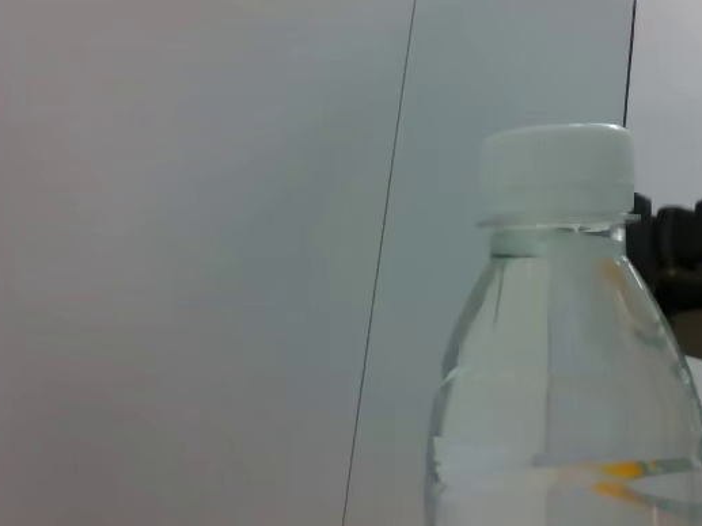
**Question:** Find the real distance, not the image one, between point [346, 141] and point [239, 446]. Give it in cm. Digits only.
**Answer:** 22.8

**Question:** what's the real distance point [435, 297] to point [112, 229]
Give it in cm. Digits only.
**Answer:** 30.5

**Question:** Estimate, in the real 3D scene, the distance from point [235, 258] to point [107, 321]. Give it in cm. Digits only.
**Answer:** 9.6

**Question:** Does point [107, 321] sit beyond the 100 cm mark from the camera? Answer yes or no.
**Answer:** No

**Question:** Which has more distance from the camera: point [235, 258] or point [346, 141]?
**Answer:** point [346, 141]

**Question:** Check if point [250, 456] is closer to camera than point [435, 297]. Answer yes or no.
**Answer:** Yes

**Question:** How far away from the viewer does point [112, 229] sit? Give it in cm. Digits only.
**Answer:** 45.1

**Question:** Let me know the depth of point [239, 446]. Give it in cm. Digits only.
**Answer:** 51.5

